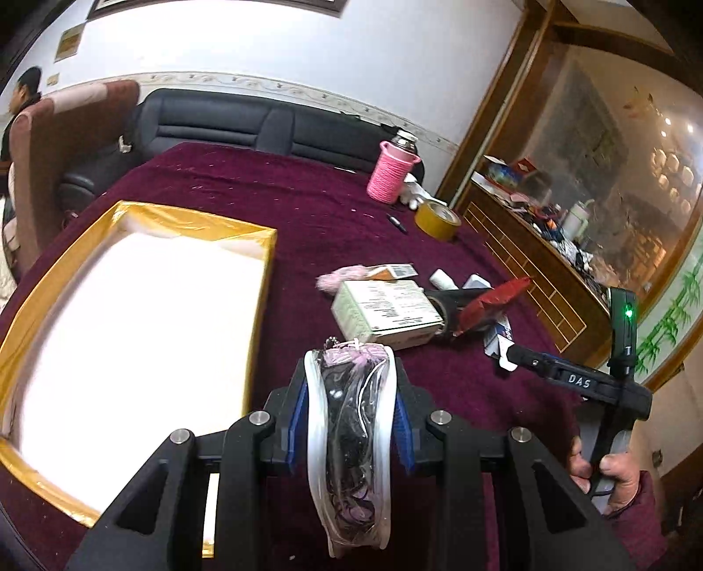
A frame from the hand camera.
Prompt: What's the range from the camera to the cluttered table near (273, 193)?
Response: 47.7 cm

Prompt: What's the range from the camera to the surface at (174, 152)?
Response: 48.9 cm

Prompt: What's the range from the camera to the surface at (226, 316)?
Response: 23.9 cm

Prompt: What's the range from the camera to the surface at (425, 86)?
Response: 139.4 cm

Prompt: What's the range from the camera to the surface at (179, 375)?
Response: 17.8 cm

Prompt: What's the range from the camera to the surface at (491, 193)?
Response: 124.9 cm

